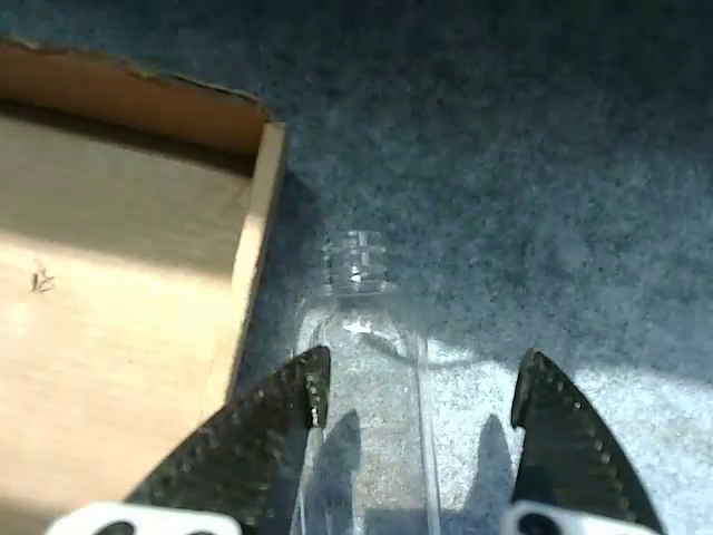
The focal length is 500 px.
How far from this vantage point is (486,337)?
0.179m

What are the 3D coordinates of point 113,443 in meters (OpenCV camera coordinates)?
(-0.082, 0.056, 0.162)

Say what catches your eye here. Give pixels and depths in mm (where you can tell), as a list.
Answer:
- cardboard box (254,246): 130 mm
- uncapped clear bottle (359,273)
- carpet (535,134): 186 mm

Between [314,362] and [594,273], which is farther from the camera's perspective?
[594,273]

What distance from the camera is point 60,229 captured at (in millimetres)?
165

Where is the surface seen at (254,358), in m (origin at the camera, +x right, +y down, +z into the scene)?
(-0.039, 0.031, 0.170)

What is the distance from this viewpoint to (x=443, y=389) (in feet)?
0.577

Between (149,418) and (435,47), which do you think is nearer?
(149,418)

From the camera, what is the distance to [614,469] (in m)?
0.086

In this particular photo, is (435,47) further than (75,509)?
Yes

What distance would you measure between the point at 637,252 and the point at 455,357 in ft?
0.260

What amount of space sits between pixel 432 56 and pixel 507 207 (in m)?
0.062

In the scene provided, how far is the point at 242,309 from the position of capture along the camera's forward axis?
130 mm

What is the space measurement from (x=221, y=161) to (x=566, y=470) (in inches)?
5.48

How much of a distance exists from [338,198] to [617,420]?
0.420 feet

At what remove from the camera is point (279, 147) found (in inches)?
5.20

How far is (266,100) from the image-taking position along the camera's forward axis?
17.8cm

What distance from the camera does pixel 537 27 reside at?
189 millimetres
